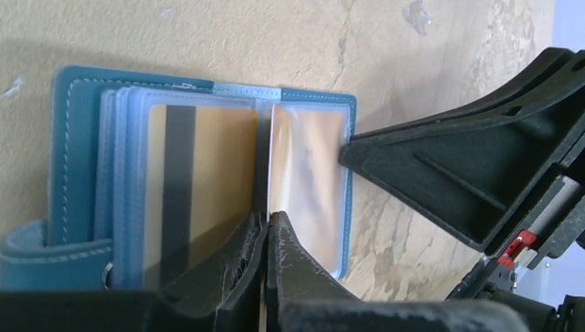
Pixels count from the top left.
The distance from the camera to the spot at (273, 150) comes out to 16 cm.
From the lens, the spot at (393, 54) is about 25 cm away.
The z-distance from the camera to the spot at (108, 251) is 11 cm.
The spot at (553, 325) has a depth from the camera of 35 cm.
The spot at (374, 106) appears at a camera distance of 24 cm.
The distance from the camera to the spot at (486, 201) is 19 cm.
